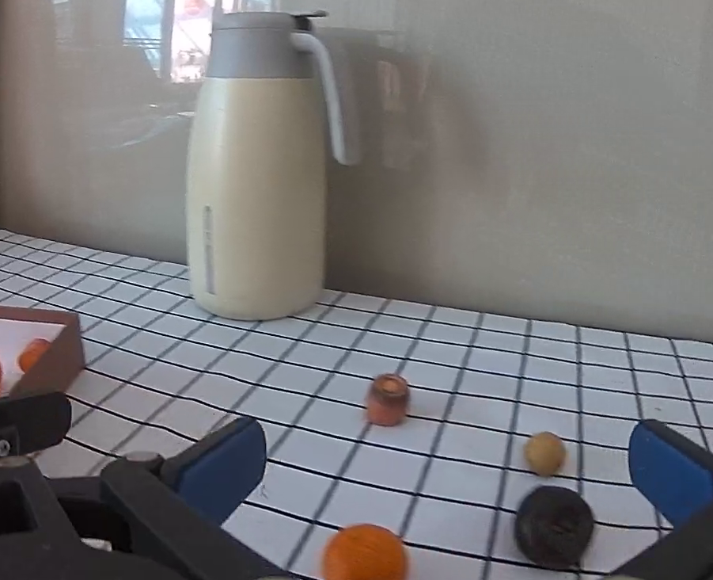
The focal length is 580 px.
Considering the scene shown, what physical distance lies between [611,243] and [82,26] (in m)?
0.70

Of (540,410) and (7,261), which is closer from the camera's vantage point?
(540,410)

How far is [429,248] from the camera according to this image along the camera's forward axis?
59.9 centimetres

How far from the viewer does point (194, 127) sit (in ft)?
1.67

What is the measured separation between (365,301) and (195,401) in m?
0.23

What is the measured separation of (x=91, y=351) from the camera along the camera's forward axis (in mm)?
465

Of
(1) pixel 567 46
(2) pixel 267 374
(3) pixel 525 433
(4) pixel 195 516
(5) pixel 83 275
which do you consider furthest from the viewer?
(5) pixel 83 275

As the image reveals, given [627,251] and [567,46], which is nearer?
[567,46]

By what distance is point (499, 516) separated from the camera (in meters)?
0.30

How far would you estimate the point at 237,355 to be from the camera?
0.48 meters

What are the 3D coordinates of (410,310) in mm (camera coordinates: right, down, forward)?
(52, 19, 569)

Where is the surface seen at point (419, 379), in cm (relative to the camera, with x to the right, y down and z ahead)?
(4.7, 6.8, 44.6)

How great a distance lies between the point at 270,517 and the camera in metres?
0.30

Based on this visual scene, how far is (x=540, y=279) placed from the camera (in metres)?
0.57

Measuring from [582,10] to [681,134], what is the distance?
0.15 meters

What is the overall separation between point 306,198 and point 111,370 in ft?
0.73

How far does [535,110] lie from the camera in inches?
20.53

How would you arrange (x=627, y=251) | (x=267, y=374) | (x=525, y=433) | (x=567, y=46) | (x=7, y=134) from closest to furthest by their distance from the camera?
(x=525, y=433), (x=267, y=374), (x=567, y=46), (x=627, y=251), (x=7, y=134)

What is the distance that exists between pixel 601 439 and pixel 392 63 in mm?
396

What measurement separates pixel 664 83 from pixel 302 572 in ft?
1.63

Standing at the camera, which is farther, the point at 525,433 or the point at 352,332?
the point at 352,332

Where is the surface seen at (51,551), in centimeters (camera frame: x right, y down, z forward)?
(-3.9, 3.2, 6.2)

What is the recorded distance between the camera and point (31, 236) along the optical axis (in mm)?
745
